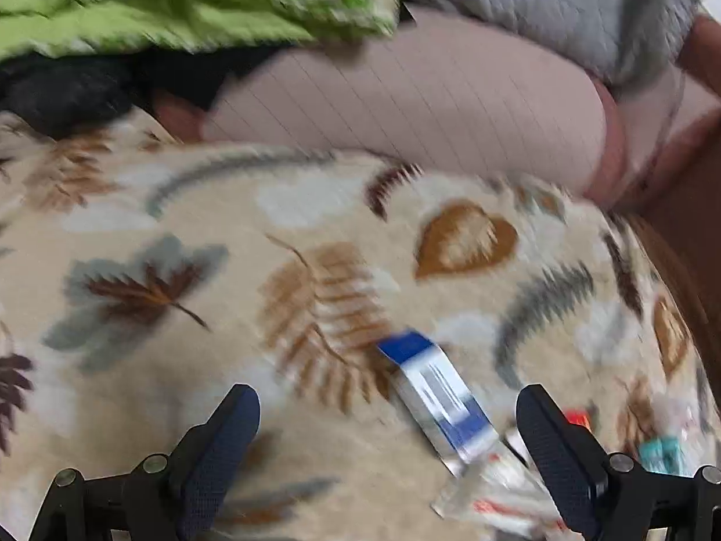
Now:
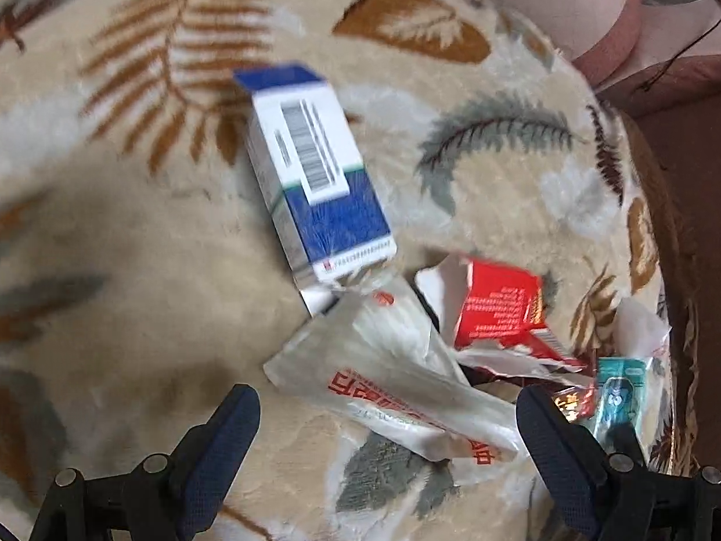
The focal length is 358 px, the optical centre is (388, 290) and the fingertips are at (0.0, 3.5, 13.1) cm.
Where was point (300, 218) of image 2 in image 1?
[447, 432]
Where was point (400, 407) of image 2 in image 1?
[513, 512]
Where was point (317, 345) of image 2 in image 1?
[460, 490]
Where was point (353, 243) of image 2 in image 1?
[473, 435]
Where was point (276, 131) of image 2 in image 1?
[422, 388]
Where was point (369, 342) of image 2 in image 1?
[490, 482]
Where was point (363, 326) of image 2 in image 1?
[485, 474]
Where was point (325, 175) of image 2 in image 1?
[453, 405]
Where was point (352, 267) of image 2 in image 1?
[476, 449]
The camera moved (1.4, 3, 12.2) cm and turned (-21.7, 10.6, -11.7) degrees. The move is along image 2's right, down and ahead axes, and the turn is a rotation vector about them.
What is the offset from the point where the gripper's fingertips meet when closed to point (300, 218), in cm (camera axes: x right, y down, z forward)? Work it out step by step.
In image 1: (447, 432)
Lens distortion: too large to triangulate
Depth by eye ≈ 11.7 cm
Right of the camera = (x - centre x) · depth / focal length = (300 - 388) · 11.7 / 358 = -2.9 cm
Down from the camera = (y - centre y) · depth / focal length = (218 - 290) · 11.7 / 358 = -2.4 cm
Offset = (right, down, depth) - fingertips = (-2.9, -2.4, 11.7) - (0.0, 3.5, 13.1) = (-2.9, -5.9, -1.4) cm
Between the fingers? no
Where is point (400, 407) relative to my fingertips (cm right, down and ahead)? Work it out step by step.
In image 1: (513, 512)
Lens distortion: too large to triangulate
Depth by eye ≈ 13.2 cm
Right of the camera ≈ 0.5 cm
Down from the camera ≈ 4.5 cm
Offset = (right, down, depth) - fingertips = (0.5, 4.5, 13.2) - (0.0, 3.5, 13.1) = (0.5, 1.0, 0.1) cm
Between the fingers? maybe
